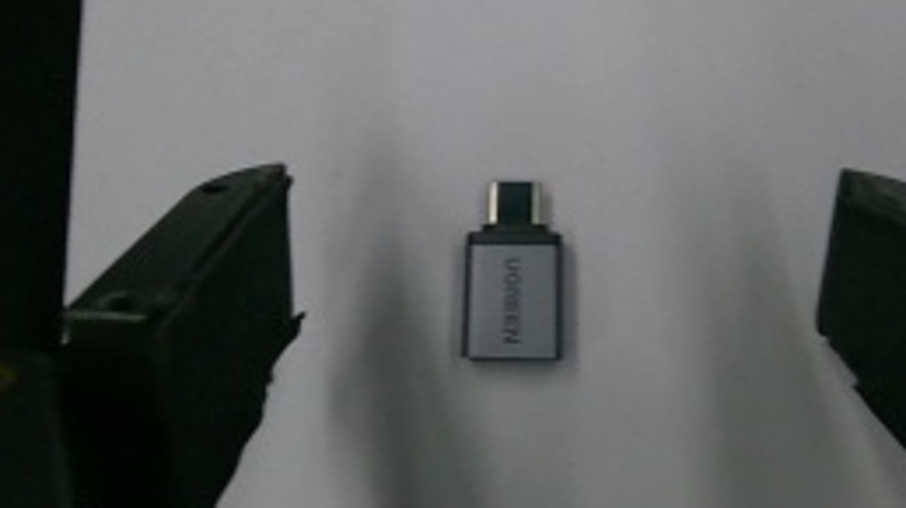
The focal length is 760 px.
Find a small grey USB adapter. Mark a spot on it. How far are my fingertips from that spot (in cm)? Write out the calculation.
Where the fingertips would meet: pixel (541, 198), depth ≈ 11.2 cm
Small grey USB adapter: pixel (512, 296), depth ≈ 11.1 cm
Forward = object depth − fingertip depth = 11.1 − 11.2 = -0.1 cm
Right of the fingertips ≈ -0.4 cm
Down from the fingertips ≈ 1.4 cm
Total distance = √(forward² + right² + down²) = √((-0.1)² + (-0.4)² + 1.4²) = 1.5 cm
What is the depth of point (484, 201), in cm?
12.1
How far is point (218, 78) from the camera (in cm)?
13.2
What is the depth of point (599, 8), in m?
0.129
